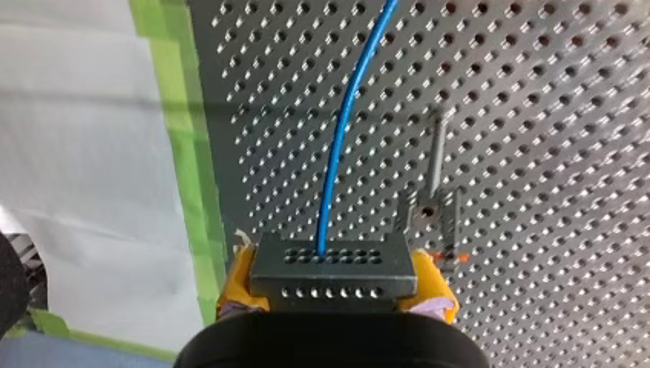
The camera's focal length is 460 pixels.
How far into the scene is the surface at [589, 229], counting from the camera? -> It's 14.3 in away.
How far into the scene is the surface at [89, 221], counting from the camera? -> It's 21.2 in away.
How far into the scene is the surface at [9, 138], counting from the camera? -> It's 19.7 in away.
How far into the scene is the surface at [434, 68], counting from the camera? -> It's 12.8 in away.
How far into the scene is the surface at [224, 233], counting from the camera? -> It's 18.6 in away.
